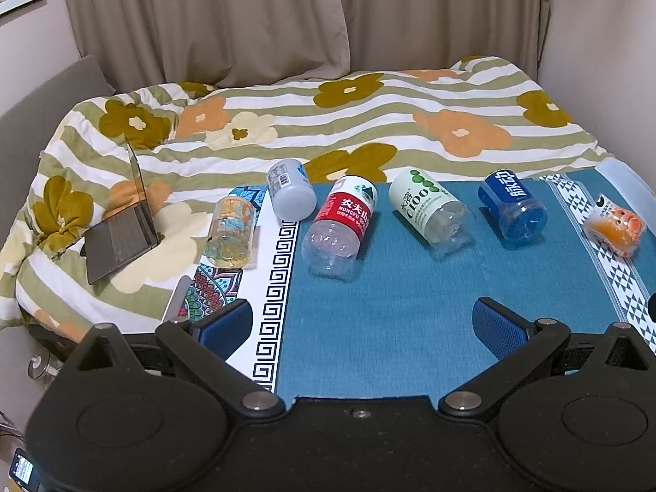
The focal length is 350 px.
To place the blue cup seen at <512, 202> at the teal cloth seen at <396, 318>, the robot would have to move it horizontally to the left in the image.
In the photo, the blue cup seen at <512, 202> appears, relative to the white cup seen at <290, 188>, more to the right.
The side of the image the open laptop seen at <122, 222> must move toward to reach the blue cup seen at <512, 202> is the right.
